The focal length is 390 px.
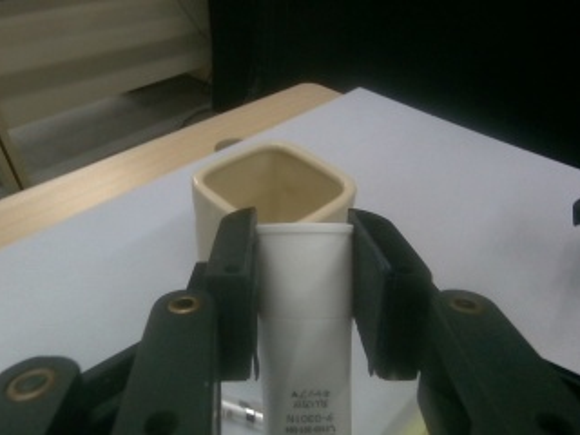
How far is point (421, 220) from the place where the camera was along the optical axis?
0.392 meters

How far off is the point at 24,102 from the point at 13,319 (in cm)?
129.1

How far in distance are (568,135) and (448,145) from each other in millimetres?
485

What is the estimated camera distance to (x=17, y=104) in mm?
1237

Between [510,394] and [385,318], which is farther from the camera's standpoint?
[385,318]

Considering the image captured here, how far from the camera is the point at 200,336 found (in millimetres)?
62

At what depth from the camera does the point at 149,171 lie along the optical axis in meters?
0.453

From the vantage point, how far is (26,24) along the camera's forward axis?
1.157 m

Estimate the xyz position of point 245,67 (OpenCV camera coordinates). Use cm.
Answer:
(-18.8, -62.3, 162.8)

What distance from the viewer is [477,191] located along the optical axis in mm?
437

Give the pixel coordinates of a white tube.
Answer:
(303, 307)

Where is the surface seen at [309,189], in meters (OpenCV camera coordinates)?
(0.012, -0.019, 0.271)

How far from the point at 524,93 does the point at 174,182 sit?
780mm

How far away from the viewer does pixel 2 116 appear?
4.002ft

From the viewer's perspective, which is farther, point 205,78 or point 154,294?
point 205,78

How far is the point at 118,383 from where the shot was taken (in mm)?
65

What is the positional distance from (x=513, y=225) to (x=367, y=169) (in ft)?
0.512

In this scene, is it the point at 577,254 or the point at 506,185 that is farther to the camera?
the point at 506,185
